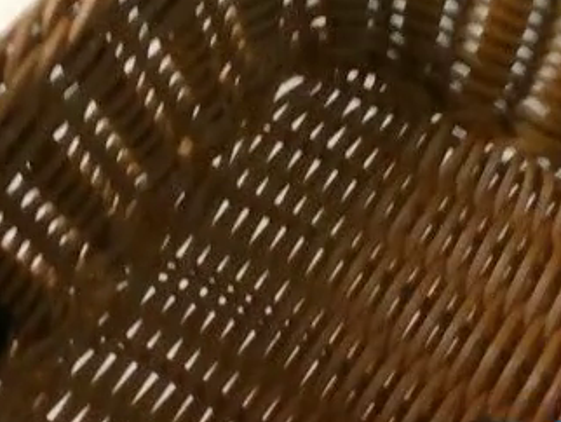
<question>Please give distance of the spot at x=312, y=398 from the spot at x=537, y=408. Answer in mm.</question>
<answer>around 69 millimeters</answer>
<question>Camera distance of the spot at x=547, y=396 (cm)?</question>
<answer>around 32 centimeters</answer>
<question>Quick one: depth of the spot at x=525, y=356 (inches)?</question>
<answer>around 13 inches</answer>
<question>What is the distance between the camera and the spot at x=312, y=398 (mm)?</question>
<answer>around 326 millimeters</answer>
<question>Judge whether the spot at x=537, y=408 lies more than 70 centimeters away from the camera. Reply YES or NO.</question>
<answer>NO</answer>
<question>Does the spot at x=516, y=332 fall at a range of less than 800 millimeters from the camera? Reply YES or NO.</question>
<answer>YES</answer>
